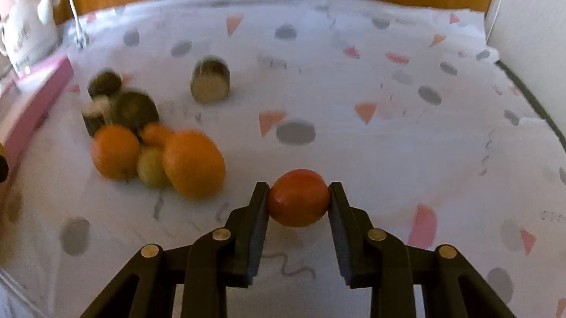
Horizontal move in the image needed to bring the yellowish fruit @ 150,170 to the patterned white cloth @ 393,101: right.
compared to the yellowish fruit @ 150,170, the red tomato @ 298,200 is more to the right in this shot.
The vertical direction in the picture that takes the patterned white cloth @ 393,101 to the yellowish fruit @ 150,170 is down.
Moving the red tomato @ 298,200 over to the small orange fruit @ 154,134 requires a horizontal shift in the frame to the left.
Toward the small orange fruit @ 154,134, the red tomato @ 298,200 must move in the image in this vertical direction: up.
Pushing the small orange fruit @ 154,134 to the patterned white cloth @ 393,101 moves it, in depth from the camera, farther
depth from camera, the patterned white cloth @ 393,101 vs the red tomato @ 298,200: farther
